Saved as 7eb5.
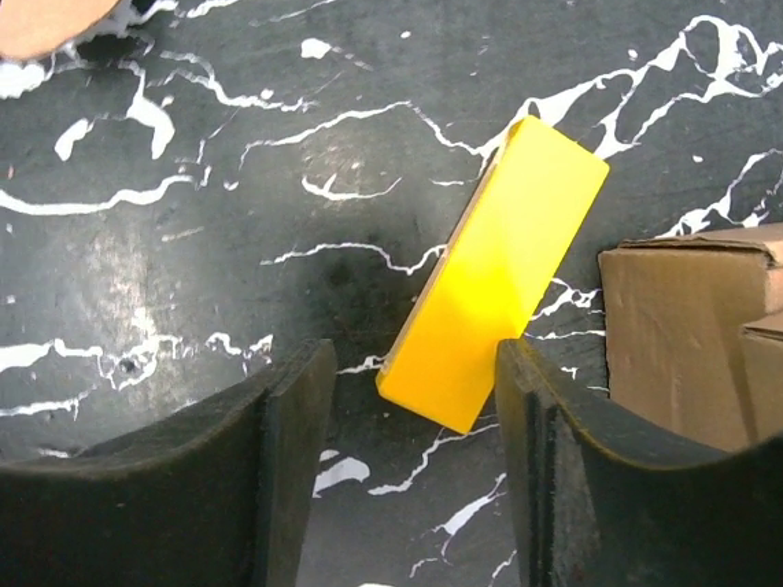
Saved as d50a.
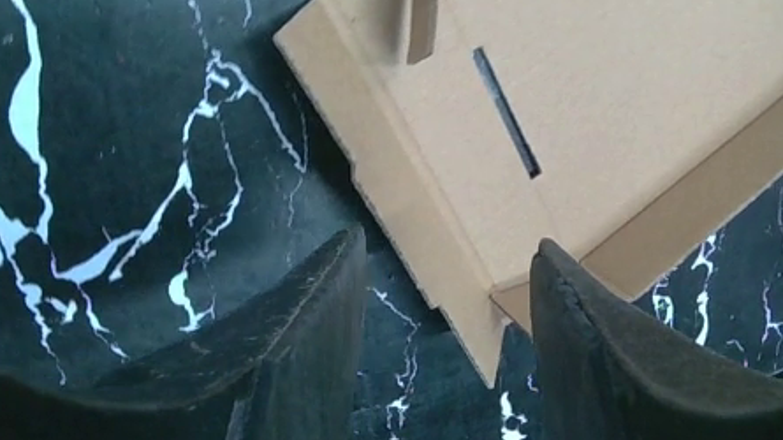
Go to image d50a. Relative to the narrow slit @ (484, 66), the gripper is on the left.
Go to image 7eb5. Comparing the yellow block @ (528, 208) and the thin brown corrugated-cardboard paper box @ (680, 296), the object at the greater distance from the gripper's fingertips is the thin brown corrugated-cardboard paper box.
